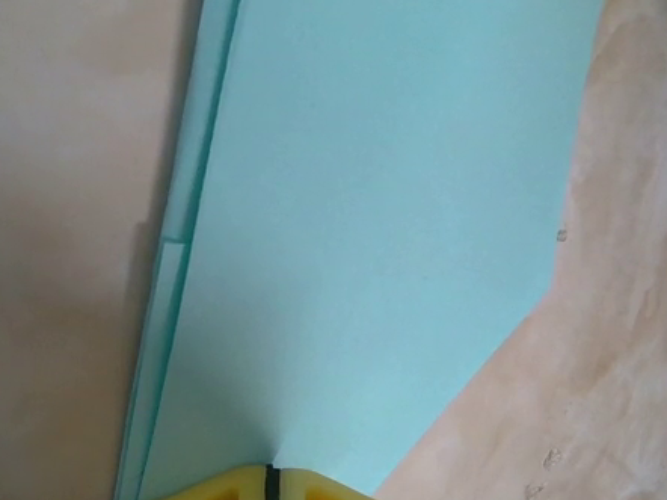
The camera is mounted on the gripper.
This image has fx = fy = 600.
1. Tell me the distance between the camera and the surface at 350,165.
8.7 centimeters
2. Does the surface at 406,308 appear closer to the camera than the surface at 657,17 in this picture?
yes
3. Going by depth from the camera, is the surface at 421,71 the nearer one relative to the surface at 556,469?
yes
